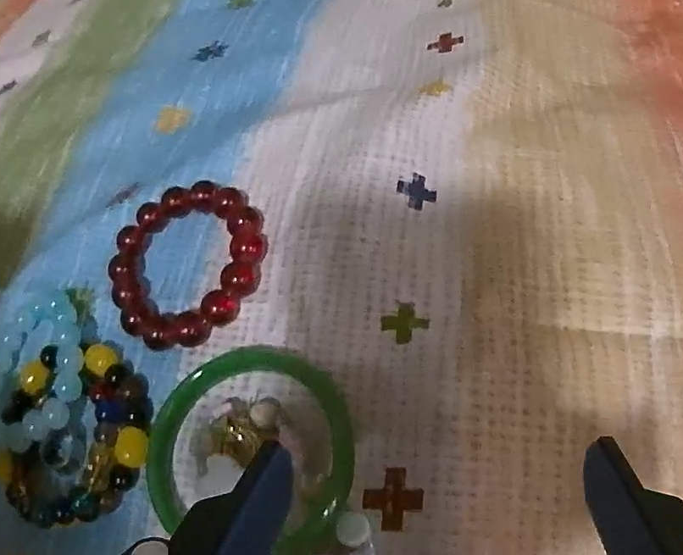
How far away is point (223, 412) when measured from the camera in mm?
171

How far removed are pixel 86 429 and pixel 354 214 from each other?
0.438ft

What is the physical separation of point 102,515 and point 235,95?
0.209 meters

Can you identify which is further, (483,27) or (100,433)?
(483,27)

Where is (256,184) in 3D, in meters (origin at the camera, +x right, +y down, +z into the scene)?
(-0.037, -0.040, 0.221)

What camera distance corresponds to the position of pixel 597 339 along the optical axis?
0.163m

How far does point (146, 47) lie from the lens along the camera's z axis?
312 millimetres

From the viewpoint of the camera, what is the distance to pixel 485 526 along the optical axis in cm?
13.7

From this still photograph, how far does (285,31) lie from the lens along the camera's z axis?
292 mm

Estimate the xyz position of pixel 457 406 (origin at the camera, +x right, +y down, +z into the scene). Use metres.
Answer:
(0.036, 0.041, 0.159)

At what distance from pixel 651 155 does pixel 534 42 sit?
3.94 inches

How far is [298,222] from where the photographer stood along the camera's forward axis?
0.205m

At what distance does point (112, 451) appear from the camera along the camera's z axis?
0.167 m

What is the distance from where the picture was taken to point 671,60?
251 mm

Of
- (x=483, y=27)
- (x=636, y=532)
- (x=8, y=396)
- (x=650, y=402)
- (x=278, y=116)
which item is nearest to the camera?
(x=636, y=532)

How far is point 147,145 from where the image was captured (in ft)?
0.839

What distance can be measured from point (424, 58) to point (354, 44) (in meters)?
0.043

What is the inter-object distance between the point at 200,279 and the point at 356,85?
12.7 cm

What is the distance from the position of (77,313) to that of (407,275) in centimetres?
14.1

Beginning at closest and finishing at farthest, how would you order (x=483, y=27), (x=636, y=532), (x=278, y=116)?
(x=636, y=532) → (x=278, y=116) → (x=483, y=27)

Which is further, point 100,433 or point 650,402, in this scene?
point 100,433

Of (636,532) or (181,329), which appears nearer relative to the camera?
(636,532)

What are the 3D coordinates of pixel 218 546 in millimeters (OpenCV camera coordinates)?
(-22, 43, 76)
